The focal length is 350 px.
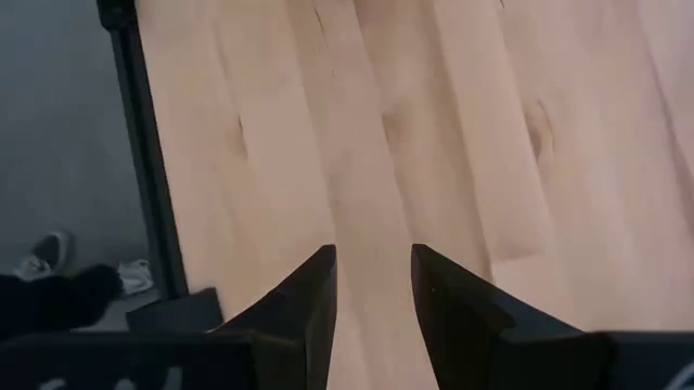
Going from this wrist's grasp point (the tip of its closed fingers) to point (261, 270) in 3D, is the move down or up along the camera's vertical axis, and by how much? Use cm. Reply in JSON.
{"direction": "down", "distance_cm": 2.9}

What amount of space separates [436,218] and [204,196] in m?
0.155

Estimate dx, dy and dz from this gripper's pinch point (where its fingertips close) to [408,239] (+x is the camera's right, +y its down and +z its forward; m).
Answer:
(0.030, 0.009, 0.121)

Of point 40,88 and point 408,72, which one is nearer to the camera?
point 408,72

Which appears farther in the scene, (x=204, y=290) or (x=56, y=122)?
(x=56, y=122)

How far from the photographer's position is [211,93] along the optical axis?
0.242 m

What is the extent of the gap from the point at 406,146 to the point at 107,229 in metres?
1.164

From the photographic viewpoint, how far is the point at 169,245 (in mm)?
236

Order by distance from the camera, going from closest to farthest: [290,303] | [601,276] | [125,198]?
[290,303] < [601,276] < [125,198]

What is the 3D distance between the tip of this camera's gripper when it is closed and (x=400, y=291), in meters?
0.128

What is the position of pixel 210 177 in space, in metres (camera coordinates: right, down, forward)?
(-0.091, -0.014, 0.238)

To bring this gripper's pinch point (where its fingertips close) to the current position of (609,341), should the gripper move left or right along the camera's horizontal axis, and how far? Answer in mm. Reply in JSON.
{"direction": "right", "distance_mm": 18}

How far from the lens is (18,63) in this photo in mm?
1151

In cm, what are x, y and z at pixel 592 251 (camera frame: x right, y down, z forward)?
(16.0, 3.5, 22.6)

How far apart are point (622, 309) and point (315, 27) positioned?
27.4cm

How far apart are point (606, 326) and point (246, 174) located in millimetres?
253

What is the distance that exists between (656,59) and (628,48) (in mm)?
19

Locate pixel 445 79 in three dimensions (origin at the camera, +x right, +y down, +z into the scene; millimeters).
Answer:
(67, -80, 237)

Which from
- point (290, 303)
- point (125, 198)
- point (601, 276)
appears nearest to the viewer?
point (290, 303)

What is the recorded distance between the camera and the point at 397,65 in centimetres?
23.9

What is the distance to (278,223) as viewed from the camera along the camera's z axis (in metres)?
0.234

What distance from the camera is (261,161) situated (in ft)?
0.778

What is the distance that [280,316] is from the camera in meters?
0.062

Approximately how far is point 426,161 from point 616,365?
0.202 m

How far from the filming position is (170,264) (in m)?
0.235

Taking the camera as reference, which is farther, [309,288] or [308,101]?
[308,101]

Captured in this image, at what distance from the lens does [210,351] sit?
35 millimetres
